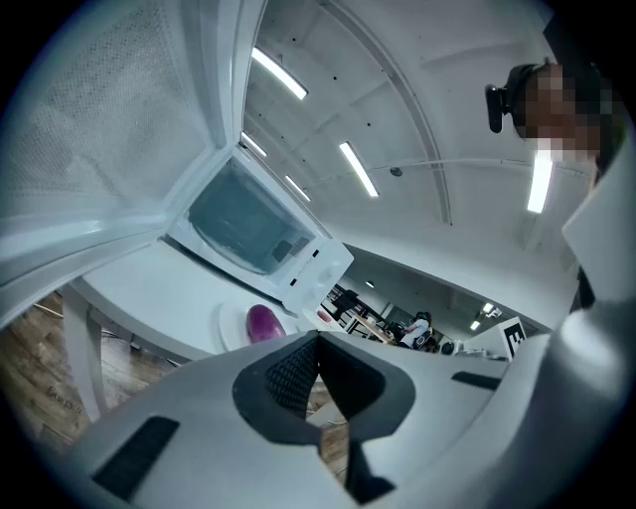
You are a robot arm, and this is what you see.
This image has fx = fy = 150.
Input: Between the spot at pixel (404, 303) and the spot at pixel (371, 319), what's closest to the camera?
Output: the spot at pixel (371, 319)
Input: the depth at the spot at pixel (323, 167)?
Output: 4.52 m
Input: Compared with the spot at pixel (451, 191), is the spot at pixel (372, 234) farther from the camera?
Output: yes
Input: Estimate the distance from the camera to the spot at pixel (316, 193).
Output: 5.69 m
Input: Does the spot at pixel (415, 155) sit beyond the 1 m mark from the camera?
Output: yes
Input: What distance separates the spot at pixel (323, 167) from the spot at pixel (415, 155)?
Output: 2.99 m
